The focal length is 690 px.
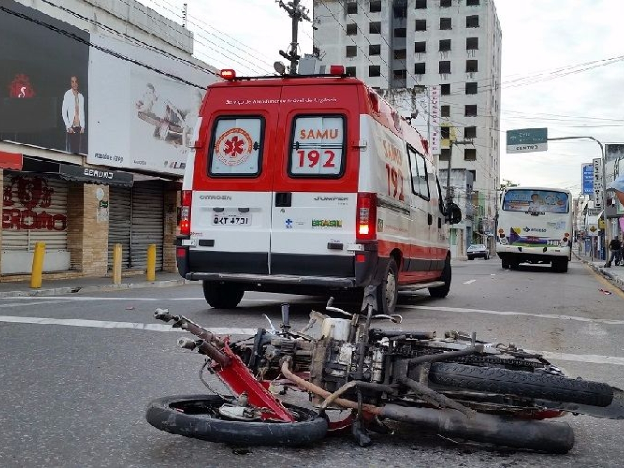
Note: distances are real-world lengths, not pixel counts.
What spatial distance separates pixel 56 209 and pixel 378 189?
479 inches

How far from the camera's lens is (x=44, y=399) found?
13.6 feet

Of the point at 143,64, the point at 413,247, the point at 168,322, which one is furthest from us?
the point at 143,64

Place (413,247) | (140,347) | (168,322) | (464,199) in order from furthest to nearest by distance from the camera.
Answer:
(464,199)
(413,247)
(140,347)
(168,322)

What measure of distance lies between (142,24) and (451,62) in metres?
61.9

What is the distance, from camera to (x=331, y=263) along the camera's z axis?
7.83 metres

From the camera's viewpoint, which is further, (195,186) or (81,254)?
(81,254)

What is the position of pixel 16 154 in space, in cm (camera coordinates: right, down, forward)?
(-611, -164, 1430)

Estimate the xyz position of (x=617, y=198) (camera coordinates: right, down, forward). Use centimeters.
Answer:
(239, -28, 536)

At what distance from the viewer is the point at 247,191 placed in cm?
814

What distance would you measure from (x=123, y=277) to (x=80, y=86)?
203 inches

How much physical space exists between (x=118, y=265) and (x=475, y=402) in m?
13.8

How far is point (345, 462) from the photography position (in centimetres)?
305

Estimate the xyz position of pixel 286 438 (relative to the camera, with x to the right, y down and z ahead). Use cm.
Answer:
(-11, 89, 302)

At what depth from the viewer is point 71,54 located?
16.8 meters

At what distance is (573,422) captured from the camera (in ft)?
12.5

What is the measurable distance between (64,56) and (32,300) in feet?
25.5

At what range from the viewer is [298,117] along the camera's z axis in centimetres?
809

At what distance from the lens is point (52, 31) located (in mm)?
16284

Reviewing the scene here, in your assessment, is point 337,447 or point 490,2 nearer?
point 337,447

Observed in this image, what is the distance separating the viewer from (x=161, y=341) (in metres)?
6.28

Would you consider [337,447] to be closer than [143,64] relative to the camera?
Yes

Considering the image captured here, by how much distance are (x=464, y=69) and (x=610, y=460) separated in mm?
77061
